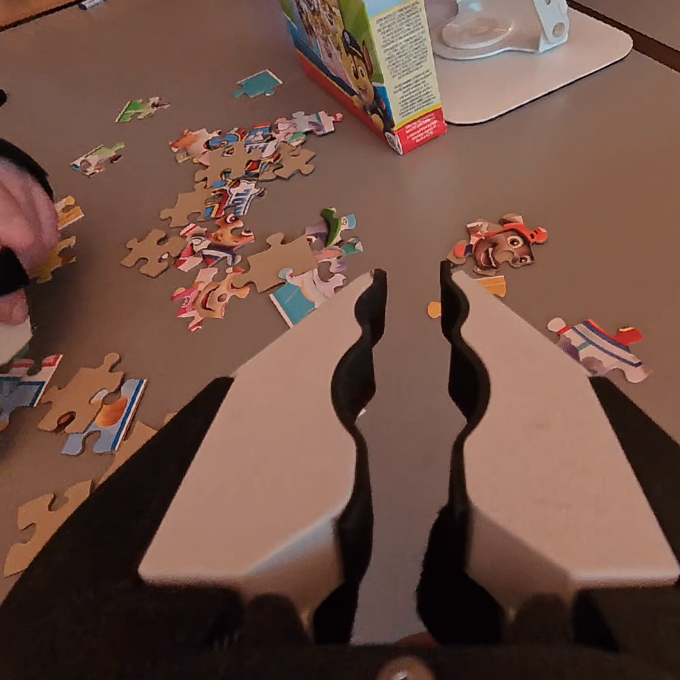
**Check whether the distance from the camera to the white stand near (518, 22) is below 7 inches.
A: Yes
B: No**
B

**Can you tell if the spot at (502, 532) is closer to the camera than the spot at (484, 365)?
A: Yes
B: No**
A

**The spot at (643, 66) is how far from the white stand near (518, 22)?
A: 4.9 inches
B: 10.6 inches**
A

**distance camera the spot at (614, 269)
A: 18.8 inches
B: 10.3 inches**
B

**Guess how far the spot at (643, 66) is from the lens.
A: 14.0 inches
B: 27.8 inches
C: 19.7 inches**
A

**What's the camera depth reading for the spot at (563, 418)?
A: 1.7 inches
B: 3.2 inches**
B

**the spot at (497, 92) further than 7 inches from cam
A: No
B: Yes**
B

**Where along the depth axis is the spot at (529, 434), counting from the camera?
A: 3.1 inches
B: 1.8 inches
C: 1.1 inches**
A

